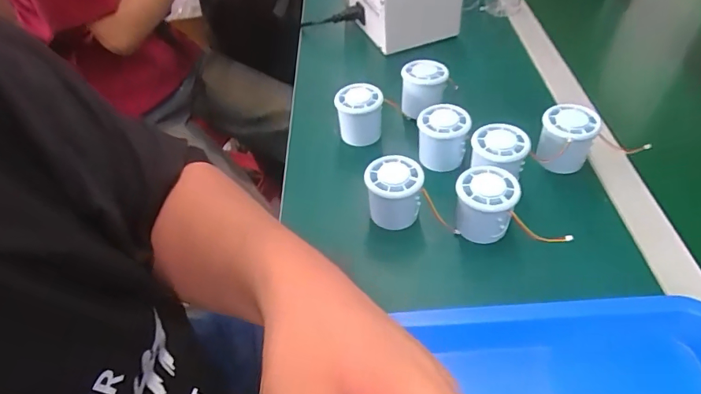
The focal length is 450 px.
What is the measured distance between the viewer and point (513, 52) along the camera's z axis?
64.9cm

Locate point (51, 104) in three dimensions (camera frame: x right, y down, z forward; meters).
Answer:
(-0.161, -0.050, 0.245)

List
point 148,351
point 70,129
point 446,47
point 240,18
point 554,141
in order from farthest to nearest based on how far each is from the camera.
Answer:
point 240,18 → point 446,47 → point 554,141 → point 148,351 → point 70,129

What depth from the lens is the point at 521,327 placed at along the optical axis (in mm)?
362

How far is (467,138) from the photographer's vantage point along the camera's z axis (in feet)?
1.633

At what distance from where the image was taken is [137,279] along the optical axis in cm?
30.0

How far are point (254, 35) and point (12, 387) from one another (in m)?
0.945

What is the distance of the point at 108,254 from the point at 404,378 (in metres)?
0.192

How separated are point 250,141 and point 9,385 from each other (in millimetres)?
882

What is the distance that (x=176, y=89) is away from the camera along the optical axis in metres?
0.978

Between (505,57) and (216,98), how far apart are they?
25.68 inches

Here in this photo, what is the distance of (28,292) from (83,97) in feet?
0.403

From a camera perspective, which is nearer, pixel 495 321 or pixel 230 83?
pixel 495 321

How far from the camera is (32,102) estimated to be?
0.236 m

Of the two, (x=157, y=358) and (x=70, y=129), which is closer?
(x=70, y=129)

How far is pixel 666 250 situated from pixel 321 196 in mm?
433

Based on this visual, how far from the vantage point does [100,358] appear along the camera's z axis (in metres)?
0.255

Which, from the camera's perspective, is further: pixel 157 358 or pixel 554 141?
pixel 554 141

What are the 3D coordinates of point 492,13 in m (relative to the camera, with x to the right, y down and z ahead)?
(0.242, -0.313, 0.772)

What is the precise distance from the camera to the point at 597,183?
49.3cm

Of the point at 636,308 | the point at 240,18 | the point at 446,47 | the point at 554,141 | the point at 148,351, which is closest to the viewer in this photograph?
the point at 148,351

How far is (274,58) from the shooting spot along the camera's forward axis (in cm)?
104.2

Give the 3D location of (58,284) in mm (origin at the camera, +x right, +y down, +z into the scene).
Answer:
(-148, 45, 230)
